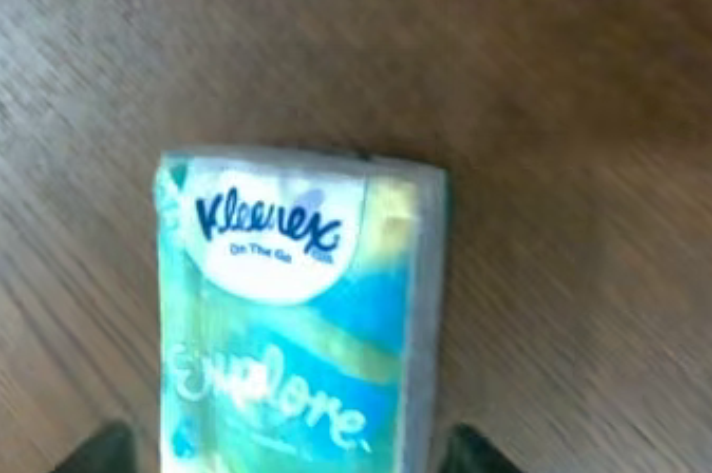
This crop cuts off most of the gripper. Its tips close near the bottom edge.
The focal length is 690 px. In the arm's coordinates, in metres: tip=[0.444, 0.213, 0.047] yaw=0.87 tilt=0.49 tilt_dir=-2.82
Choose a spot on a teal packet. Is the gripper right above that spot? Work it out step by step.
Teal packet: at (303, 233)
Where the gripper would land: (340, 394)
Offset right in the picture ≈ -0.007 m
Offset up in the picture ≈ 0.027 m
Picture right, in the arm's axes = (cos(yaw), sin(yaw)) = (cos(0.87), sin(0.87)) = (0.645, 0.764)
Picture up, in the arm's axes = (-sin(yaw), cos(yaw)) = (-0.764, 0.645)
Move = offset right × picture right + offset up × picture up = -0.007 × (0.645, 0.764) + 0.027 × (-0.764, 0.645) = (-0.025, 0.012) m
New position = tip + move = (0.444, 0.213) + (-0.025, 0.012) = (0.419, 0.225) m
Length of the move = √((-0.025)² + 0.012²) = 0.028 m
Lined up (within 0.02 m)? 0.028 ≥ 0.02, so no
